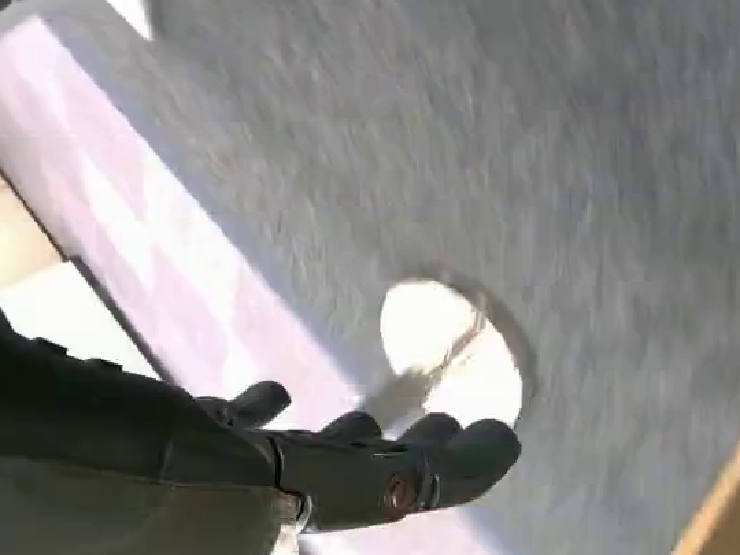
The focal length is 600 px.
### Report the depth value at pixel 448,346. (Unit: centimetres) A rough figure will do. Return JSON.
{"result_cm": 104}

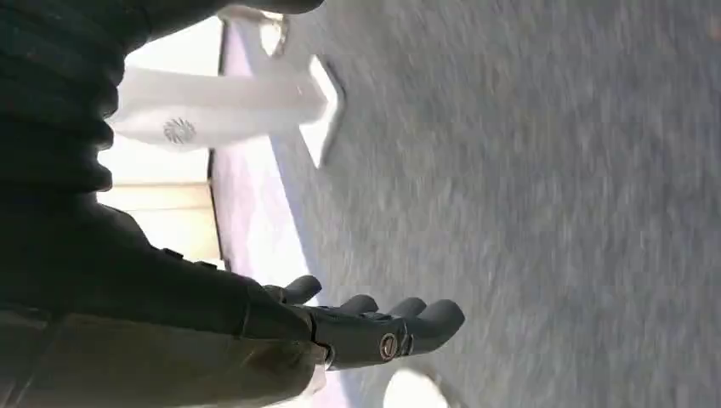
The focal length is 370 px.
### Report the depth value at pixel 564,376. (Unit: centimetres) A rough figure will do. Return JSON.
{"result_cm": 59}

